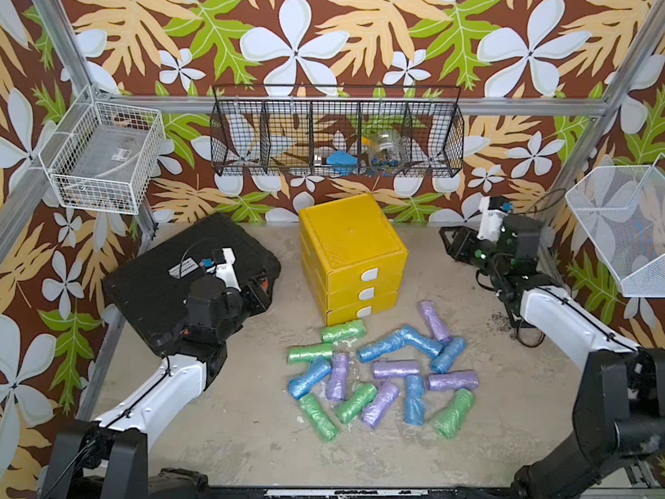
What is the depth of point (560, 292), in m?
0.637
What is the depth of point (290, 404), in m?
0.882
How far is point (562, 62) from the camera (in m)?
0.897
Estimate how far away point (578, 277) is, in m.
1.099
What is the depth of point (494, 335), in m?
1.007
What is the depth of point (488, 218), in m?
0.813
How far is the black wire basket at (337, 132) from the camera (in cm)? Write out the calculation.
Real size: about 20.9 cm
Endpoints: (337, 86), (337, 177)
Size in the image = 177 - 86 = 91 px
Focal length: about 410 px
Distance = focal length * real size / size in the image = 410 * 20.9 / 91 = 94.2 cm
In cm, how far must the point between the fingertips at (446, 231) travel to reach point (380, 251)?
15.8
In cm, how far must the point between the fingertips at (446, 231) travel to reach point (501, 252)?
18.8
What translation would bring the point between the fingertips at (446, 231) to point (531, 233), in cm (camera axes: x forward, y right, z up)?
-22.3, 7.6, -2.2
